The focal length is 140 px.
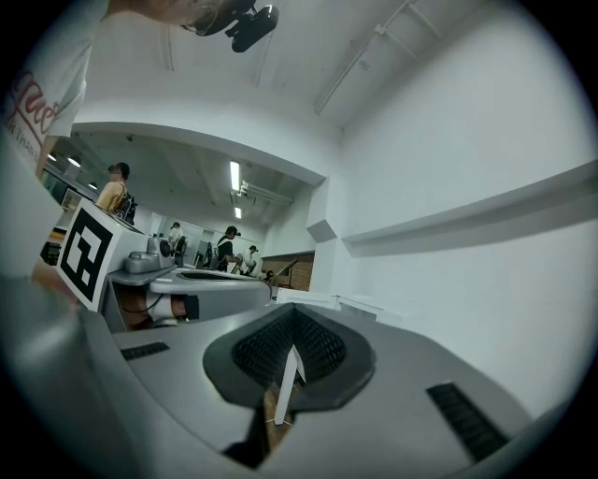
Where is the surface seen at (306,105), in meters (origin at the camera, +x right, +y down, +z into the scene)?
(0.139, -1.875, 1.625)

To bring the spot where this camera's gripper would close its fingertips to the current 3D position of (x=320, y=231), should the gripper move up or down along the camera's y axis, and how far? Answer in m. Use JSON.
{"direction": "up", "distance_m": 0.090}

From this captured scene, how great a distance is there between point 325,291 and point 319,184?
118.4cm

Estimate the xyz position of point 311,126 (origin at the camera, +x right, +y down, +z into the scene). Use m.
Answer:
(0.196, -1.397, 1.567)

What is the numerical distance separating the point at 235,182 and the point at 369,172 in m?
3.265

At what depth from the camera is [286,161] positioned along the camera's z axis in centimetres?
136.4

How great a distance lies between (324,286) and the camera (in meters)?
1.252

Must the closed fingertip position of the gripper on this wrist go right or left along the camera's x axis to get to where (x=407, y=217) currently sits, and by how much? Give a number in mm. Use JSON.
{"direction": "right", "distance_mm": 643}

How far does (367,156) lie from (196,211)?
20.401ft

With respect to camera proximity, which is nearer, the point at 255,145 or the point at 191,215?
the point at 255,145

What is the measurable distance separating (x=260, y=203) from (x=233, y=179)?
1599 millimetres

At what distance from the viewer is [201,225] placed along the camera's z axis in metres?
5.151

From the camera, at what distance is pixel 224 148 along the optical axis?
1262 mm

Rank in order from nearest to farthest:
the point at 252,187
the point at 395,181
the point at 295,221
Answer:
the point at 395,181
the point at 295,221
the point at 252,187

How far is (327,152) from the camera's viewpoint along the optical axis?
1.564 m

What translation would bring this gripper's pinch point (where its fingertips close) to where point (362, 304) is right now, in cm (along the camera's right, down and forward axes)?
(33.1, 29.0, 51.8)

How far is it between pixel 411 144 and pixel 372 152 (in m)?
0.422

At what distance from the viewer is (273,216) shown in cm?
543.4

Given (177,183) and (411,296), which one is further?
(177,183)

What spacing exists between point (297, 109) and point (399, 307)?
2.380m

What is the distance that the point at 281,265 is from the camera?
11.916ft

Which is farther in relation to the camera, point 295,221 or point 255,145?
point 295,221

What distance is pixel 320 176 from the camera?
1.485m

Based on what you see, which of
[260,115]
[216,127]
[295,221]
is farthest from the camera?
[295,221]

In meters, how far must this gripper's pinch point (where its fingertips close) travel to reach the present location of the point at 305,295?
0.709

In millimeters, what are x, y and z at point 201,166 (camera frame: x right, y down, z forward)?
(-2827, -2055, 3521)

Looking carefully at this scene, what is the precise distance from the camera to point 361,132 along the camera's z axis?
4.327ft
